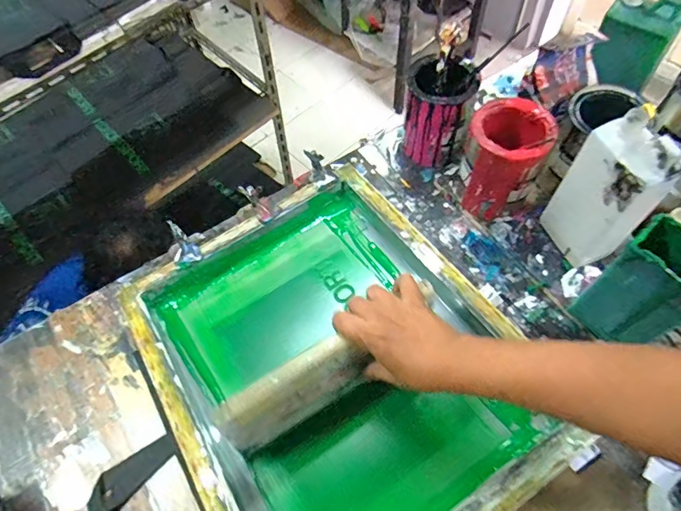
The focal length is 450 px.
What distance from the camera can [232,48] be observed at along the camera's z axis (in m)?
2.44

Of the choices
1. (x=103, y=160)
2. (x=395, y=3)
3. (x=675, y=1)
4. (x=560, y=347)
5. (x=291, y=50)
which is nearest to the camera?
(x=560, y=347)

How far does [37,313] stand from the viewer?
1.02 metres

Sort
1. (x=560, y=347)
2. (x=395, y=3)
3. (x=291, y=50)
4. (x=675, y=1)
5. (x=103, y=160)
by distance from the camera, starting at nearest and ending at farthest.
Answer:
(x=560, y=347) < (x=675, y=1) < (x=103, y=160) < (x=395, y=3) < (x=291, y=50)

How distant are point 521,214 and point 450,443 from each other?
35.6 centimetres

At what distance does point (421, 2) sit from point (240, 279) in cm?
163.5

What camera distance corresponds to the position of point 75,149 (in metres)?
1.40

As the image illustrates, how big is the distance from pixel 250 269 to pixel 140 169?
78.2 centimetres

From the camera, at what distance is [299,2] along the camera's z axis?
2255 mm

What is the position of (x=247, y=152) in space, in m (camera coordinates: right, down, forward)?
(-0.378, -0.420, 1.844)

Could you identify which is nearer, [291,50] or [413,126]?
[413,126]

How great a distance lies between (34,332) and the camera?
2.249ft

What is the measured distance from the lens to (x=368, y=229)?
0.71 m

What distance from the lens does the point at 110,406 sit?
62.1 cm

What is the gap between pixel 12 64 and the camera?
93.6cm

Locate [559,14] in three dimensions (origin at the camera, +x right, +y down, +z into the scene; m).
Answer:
(0.989, -1.089, 2.040)

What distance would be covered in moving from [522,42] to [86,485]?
2.37 metres

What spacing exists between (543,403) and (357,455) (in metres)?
0.24

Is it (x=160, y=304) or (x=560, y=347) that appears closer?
(x=560, y=347)

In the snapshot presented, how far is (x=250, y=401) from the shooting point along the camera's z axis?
46.0 centimetres

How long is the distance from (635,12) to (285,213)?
56.7 centimetres

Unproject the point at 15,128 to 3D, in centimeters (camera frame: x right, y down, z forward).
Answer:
(-94.9, -36.9, 131.7)

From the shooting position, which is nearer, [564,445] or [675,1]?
[564,445]
